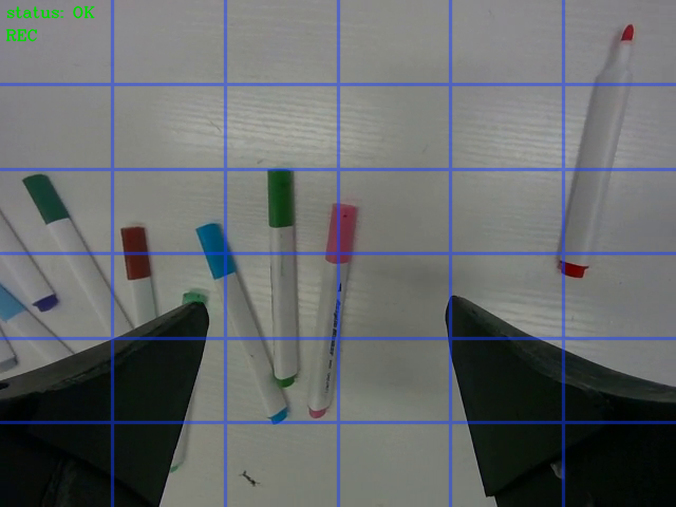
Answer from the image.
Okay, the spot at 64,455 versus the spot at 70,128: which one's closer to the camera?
spot at 64,455
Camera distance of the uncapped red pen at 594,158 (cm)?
19.7
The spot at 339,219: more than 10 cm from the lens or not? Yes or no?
Yes.
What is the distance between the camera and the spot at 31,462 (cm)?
6.5
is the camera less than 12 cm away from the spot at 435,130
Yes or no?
No.
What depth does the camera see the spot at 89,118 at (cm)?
23.9
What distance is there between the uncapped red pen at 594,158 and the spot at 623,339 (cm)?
9.2
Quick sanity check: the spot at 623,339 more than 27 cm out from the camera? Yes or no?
No.
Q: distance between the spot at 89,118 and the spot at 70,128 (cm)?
1.4
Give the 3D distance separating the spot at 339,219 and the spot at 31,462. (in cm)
17.0
